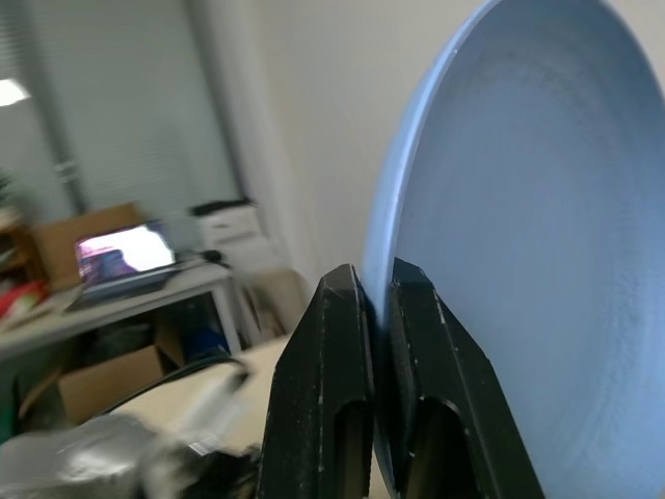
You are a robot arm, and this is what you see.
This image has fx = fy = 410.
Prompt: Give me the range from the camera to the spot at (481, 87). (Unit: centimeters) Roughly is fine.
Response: 12 cm, roughly.

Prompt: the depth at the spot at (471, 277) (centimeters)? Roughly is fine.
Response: The depth is 13 cm.

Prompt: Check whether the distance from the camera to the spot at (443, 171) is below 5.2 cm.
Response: nope

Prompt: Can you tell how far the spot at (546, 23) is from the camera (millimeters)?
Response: About 126 mm from the camera.

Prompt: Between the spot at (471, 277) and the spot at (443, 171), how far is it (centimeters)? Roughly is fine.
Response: Close to 3 cm.

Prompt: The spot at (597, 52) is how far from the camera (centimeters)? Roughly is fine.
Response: Depth: 14 cm.

